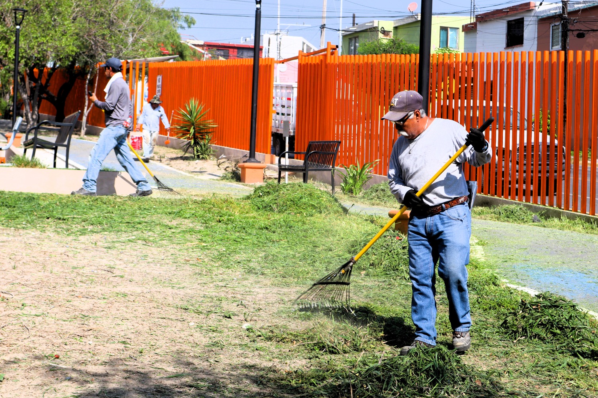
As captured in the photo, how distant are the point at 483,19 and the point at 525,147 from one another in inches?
1257

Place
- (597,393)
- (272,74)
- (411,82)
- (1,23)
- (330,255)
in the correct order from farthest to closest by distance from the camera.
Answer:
(1,23) → (272,74) → (411,82) → (330,255) → (597,393)

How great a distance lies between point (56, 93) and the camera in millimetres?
32750

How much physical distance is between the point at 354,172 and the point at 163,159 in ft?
24.5

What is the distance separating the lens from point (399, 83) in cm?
1314

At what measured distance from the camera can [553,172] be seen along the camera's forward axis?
10317mm

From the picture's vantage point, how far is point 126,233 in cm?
785

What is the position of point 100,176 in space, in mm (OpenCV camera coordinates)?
(-3042, -351, 10537)

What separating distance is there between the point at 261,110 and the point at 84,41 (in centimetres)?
1197

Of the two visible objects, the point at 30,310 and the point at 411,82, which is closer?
the point at 30,310

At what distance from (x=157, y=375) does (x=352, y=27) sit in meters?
55.0

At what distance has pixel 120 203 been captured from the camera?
931 centimetres

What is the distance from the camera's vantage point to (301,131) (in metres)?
16.2

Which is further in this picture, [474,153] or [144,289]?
[144,289]

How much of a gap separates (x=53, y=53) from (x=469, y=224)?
927 inches

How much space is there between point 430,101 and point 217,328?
883cm

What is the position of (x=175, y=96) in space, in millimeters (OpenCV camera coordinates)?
(-4036, -3351, 22503)

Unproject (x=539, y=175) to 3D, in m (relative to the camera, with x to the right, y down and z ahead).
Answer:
(3.73, -0.37, 10.68)

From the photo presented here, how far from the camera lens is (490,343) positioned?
15.3 feet

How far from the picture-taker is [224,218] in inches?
344

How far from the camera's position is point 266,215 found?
9.25m

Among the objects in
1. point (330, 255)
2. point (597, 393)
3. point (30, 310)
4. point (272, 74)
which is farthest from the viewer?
point (272, 74)

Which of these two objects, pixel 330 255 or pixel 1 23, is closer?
pixel 330 255
